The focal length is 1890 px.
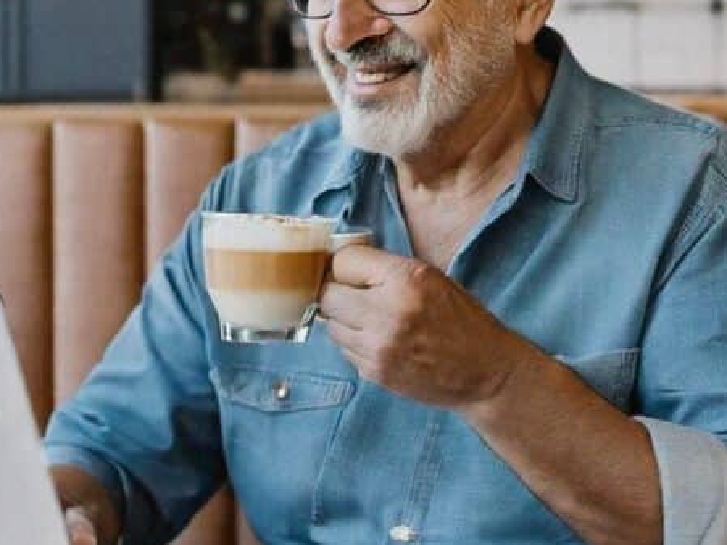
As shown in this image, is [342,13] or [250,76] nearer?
[342,13]

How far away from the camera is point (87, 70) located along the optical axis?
318 centimetres

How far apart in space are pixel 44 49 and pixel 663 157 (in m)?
1.46

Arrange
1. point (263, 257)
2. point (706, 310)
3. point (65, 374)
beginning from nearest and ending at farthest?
1. point (263, 257)
2. point (706, 310)
3. point (65, 374)

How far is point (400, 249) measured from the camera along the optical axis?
2.11 meters

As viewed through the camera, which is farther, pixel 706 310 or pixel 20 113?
pixel 20 113

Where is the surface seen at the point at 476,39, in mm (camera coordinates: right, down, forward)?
(121, -251, 2044)

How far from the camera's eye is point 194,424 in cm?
223

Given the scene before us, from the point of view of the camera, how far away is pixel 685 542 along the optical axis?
1.72 metres

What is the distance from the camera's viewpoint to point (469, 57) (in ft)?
6.69

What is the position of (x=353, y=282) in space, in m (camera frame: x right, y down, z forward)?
(-0.01, 0.01, 1.60)

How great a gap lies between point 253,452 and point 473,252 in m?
0.33

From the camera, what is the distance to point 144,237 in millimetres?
2807

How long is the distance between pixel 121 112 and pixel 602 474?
1.35 meters

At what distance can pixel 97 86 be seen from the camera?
125 inches

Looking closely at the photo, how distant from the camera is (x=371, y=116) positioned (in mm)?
2020

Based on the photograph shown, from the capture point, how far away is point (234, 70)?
4.17 meters

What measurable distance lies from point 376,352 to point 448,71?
1.72 ft

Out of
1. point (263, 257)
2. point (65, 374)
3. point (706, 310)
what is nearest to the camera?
point (263, 257)

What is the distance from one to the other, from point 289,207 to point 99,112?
71 cm

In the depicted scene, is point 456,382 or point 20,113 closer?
point 456,382

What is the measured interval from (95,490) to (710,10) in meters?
3.07

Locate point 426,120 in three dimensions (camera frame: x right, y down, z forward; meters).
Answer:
(0.07, -0.16, 2.02)
